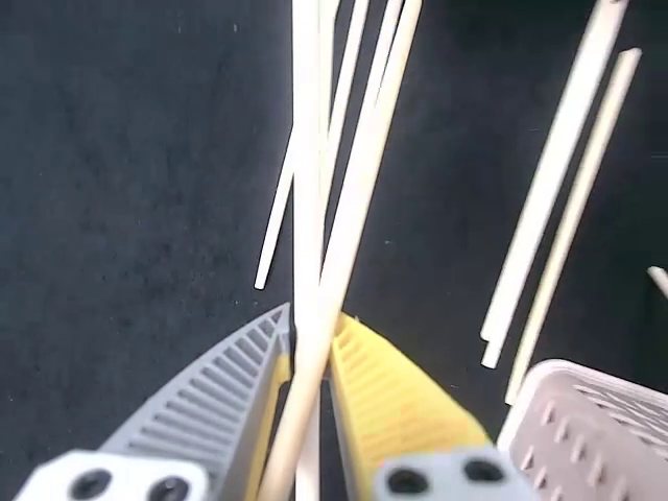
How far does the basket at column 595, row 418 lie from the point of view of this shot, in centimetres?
20.8 cm.

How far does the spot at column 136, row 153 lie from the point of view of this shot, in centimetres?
25.2 cm.

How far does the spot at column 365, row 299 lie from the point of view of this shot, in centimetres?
26.1 cm.

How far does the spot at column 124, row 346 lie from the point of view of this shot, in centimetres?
26.7 cm.

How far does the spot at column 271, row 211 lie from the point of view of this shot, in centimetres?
25.4 cm.

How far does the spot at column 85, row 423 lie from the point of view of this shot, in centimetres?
27.4 cm.

